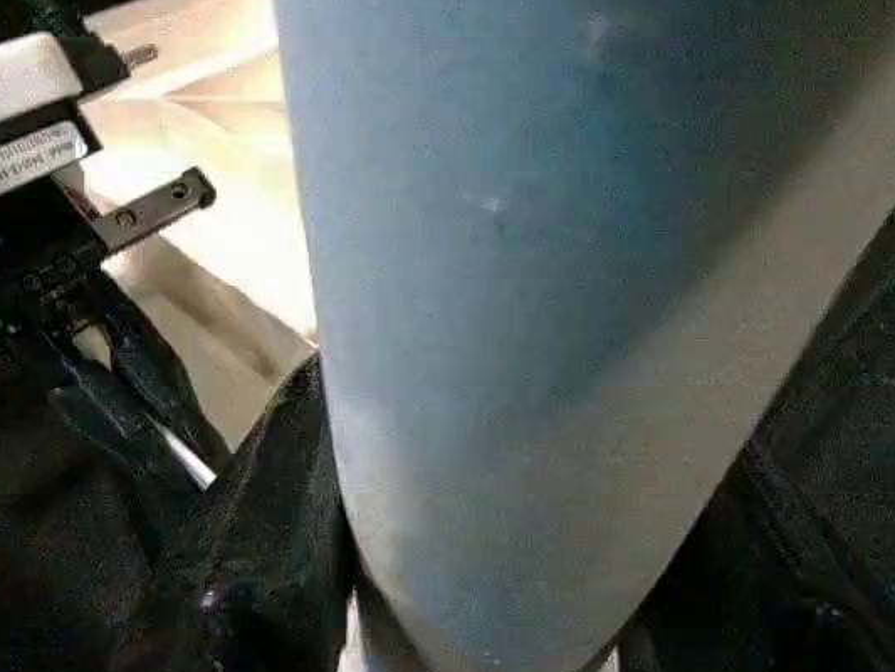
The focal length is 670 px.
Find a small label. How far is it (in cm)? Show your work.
Position in the image: (7, 163)
Endpoints: (3, 146), (20, 186)
Apparent span = √((20 − 3)² + (186 − 146)²) = 43 px
True span ≈ 1.0 cm
Depth = focal length × true span / apparent span = 670 × 1.0 / 43 = 15.6 cm
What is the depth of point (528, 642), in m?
0.076
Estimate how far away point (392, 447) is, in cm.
6.2
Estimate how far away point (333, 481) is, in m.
0.073
